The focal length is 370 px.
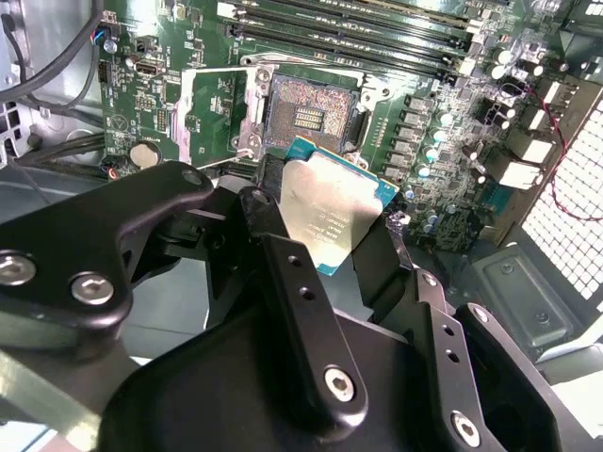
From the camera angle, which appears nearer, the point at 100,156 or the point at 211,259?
the point at 211,259

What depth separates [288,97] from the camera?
251 mm

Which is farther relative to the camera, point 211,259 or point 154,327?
point 154,327

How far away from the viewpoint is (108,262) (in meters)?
0.068

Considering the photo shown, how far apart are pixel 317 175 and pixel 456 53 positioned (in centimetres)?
16.2

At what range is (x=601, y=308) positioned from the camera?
0.635ft

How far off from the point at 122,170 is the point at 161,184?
21.6 cm

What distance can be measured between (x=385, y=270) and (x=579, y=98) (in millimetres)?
198

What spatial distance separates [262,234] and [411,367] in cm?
4.7

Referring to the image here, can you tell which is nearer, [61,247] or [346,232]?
[61,247]

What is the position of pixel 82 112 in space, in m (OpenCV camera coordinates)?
(-0.163, -0.084, 0.277)

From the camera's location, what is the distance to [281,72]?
243 mm

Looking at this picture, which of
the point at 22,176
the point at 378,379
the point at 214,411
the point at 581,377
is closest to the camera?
the point at 214,411

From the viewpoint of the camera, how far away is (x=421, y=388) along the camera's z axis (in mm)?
78

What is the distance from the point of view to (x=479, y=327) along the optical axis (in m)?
0.106

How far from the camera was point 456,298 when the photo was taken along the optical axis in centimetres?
27.5

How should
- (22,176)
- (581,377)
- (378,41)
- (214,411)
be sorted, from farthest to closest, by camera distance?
(22,176), (378,41), (581,377), (214,411)

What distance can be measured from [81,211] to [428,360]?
3.19 inches

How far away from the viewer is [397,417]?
0.232ft

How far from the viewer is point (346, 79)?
246 mm

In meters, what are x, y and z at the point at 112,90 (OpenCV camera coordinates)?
(-0.128, -0.091, 0.253)

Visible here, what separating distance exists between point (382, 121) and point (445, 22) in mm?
70

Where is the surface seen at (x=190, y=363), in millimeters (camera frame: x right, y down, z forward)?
(-18, 23, 62)
